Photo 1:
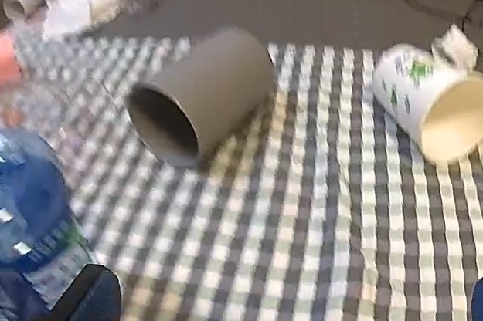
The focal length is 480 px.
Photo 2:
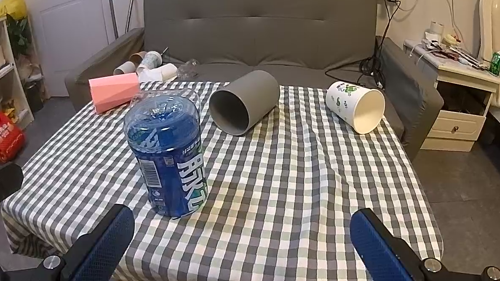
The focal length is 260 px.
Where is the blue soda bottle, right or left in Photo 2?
left

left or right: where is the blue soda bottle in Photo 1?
left

